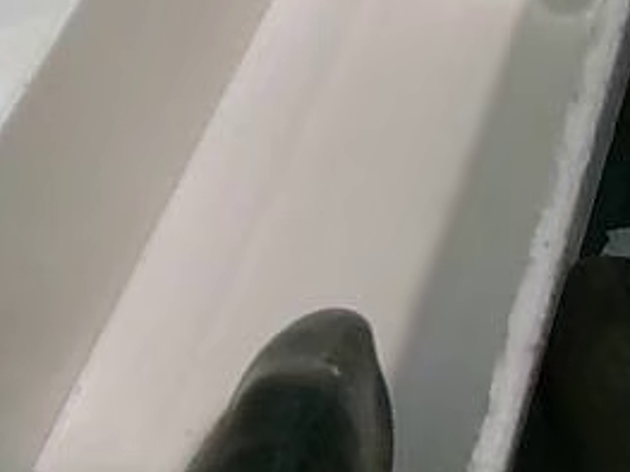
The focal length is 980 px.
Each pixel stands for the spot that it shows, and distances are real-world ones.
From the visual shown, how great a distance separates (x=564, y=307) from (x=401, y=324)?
4.5 cm

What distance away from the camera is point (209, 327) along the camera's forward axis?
13.8 cm

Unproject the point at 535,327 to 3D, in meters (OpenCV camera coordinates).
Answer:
(0.019, 0.008, 0.082)

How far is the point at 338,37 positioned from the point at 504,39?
28mm

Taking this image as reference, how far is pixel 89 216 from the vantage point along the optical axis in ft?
0.448

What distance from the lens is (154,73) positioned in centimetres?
14.7

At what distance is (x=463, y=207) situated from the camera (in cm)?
13.7

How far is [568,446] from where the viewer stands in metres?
0.083

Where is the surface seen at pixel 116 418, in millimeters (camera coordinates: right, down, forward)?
(-27, 25, 134)

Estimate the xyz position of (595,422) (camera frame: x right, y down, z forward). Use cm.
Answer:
(2.3, 1.5, 7.7)

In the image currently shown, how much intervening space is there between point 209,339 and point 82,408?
0.020 m

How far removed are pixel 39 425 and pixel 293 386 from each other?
0.225ft

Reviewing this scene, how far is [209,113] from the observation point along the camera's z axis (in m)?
0.160

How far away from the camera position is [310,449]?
0.228 ft

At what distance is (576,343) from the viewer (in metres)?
0.082

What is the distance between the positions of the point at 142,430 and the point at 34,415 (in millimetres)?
14

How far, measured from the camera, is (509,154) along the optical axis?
140 millimetres
